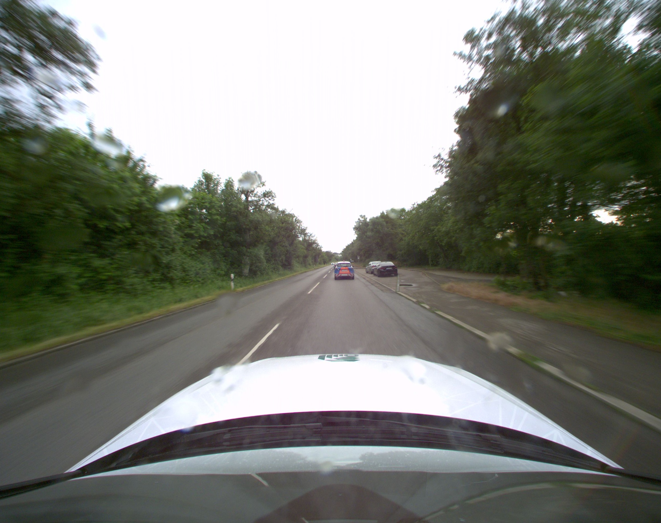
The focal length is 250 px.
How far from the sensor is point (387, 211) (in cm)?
5915

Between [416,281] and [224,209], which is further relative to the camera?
[224,209]

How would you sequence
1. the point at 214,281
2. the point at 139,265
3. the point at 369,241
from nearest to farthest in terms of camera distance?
the point at 139,265 < the point at 214,281 < the point at 369,241

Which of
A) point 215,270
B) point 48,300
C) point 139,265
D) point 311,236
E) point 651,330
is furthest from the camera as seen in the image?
point 311,236

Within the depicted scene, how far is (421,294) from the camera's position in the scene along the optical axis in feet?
35.7

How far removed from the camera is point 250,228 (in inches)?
831

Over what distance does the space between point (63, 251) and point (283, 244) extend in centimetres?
2947

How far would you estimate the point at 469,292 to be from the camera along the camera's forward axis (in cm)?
961

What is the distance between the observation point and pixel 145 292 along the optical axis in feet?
38.9

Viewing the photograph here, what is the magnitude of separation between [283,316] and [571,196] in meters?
7.76

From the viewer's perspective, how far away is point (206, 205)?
61.7ft

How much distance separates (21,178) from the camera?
6095mm

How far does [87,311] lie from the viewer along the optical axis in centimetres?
761

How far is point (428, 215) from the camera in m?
32.2

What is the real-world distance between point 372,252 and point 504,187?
50316 millimetres

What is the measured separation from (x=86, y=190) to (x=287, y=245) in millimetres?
32750

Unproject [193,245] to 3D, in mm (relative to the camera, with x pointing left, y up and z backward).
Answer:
(10051, 1055, -17609)

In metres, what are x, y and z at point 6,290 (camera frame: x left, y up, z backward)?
(9.84, -0.91, -7.41)

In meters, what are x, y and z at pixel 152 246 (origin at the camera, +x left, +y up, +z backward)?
(10.10, 0.75, -13.65)

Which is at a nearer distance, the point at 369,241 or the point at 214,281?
the point at 214,281

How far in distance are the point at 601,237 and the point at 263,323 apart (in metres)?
9.73

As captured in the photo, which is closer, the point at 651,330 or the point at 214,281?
the point at 651,330

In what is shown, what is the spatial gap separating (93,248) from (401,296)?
47.3 feet
